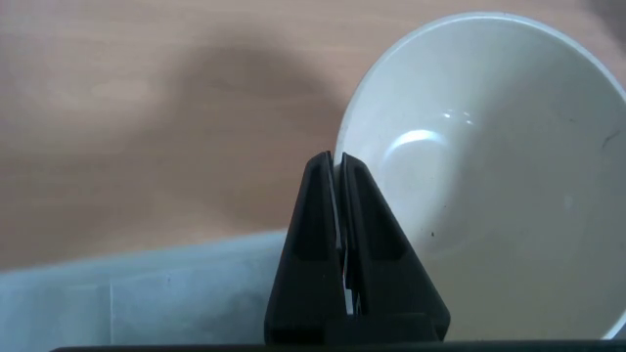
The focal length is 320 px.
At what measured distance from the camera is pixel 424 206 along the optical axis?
17.4 cm

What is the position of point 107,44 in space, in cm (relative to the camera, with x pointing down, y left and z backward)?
(-7.8, 11.8, -18.2)

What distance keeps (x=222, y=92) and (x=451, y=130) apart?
13.5 centimetres

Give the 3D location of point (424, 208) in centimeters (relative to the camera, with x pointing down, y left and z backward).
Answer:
(1.6, -6.1, -17.4)

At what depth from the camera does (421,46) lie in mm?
131

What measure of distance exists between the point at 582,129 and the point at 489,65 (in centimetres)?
5.3

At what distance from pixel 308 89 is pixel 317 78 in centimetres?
1.3

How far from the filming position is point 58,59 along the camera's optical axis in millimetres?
170

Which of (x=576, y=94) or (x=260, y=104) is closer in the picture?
(x=576, y=94)

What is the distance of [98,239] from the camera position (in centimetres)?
14.4

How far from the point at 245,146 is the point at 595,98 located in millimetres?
173

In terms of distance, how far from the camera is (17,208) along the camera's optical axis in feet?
0.454

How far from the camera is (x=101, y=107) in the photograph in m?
0.168

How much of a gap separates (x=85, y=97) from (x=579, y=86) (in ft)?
0.794

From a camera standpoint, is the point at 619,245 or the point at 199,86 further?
the point at 199,86

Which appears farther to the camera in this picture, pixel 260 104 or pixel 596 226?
pixel 260 104

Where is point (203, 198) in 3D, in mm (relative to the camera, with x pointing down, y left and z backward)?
(10, 57, -167)

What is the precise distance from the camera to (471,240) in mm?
171

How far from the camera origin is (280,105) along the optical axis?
0.206m

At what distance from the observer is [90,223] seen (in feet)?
0.477

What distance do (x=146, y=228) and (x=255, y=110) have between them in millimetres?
92
